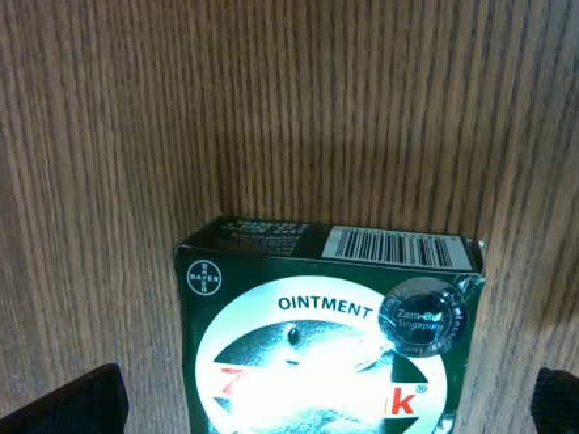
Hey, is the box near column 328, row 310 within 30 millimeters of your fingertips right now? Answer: Yes.
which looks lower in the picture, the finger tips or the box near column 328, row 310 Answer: The finger tips.
